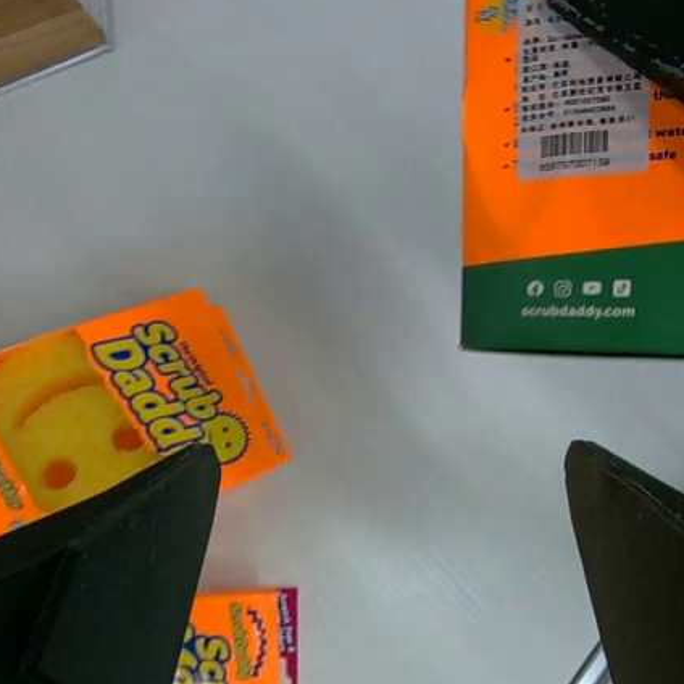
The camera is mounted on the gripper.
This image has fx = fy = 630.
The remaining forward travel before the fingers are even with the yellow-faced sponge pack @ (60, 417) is 0.09 meters.
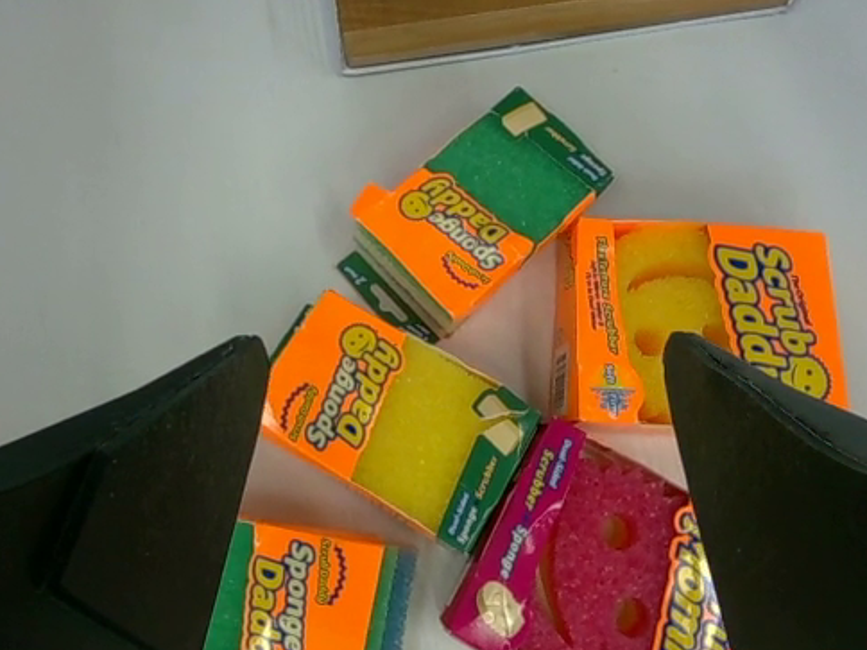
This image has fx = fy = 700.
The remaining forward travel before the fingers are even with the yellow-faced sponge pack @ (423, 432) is 0.06 meters.
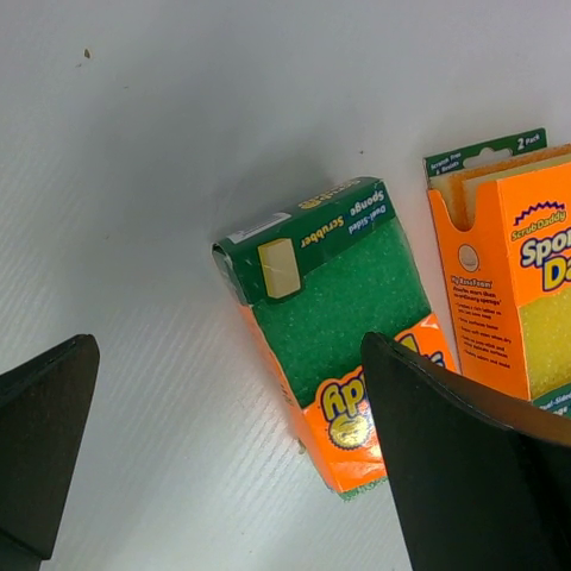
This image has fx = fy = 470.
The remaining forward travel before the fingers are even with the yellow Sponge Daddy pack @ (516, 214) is 0.07 meters.
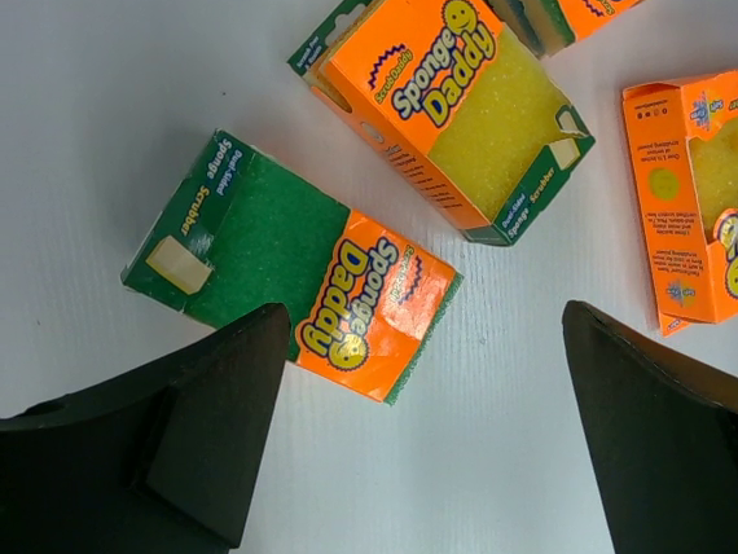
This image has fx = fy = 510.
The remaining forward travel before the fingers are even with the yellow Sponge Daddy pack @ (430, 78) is 0.11 meters.
